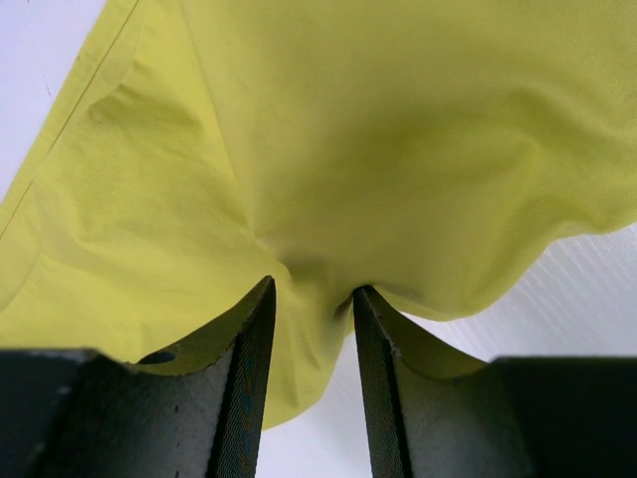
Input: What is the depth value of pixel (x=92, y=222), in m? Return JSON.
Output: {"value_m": 0.207}
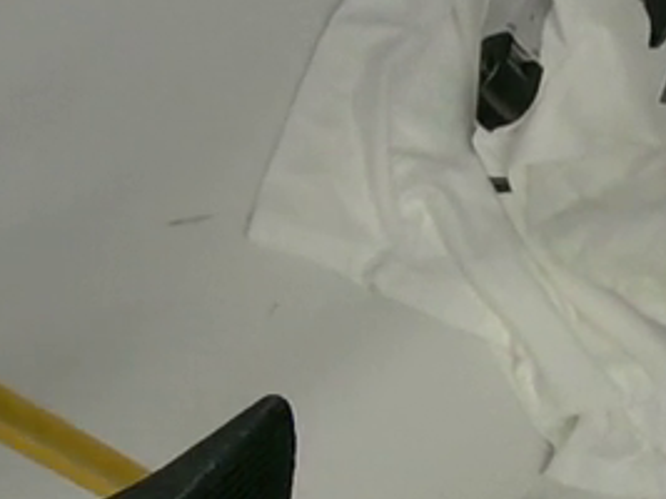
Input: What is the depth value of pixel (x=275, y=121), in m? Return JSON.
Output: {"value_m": 0.573}
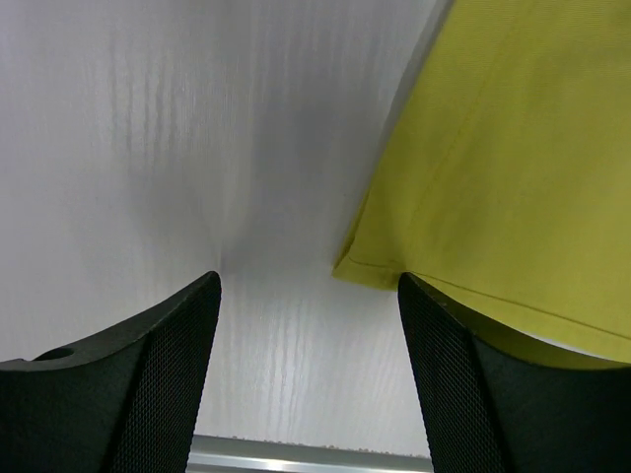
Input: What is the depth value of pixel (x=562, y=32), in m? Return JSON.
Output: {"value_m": 0.108}
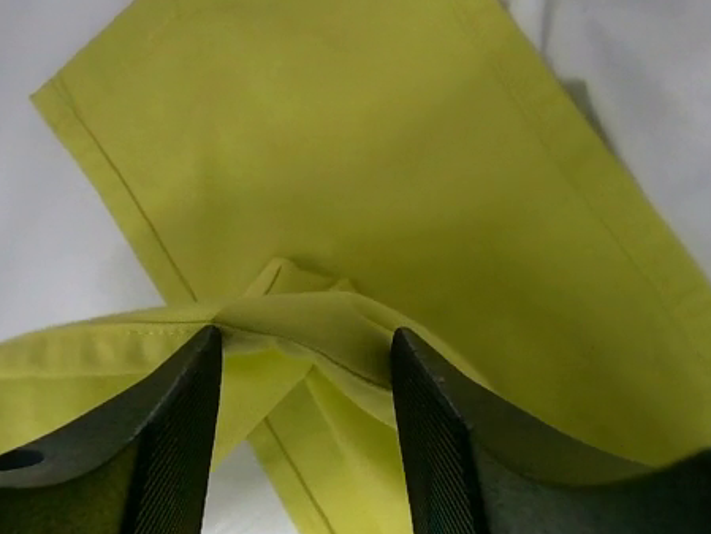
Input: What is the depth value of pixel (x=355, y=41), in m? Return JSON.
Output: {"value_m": 0.240}
